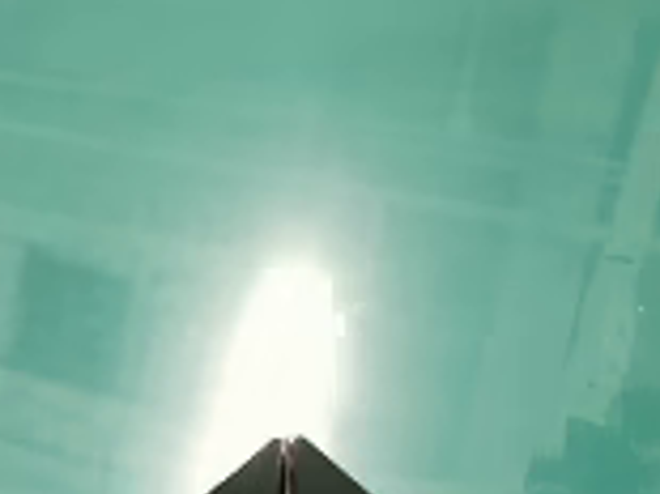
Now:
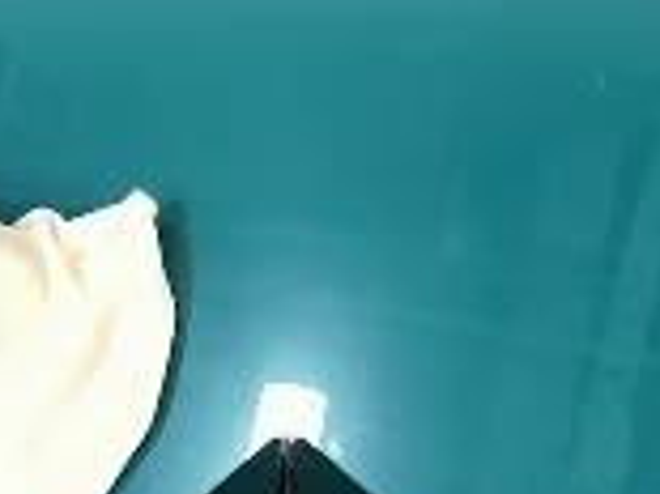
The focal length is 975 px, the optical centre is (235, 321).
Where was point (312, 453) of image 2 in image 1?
on the gripper
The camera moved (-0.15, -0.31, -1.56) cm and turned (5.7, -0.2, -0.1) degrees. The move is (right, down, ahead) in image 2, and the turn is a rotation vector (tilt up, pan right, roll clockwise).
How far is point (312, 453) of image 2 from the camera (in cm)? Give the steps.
Same point in image 1: it moves with the camera, so can't triangulate
Estimated depth ≈ 15.9 cm
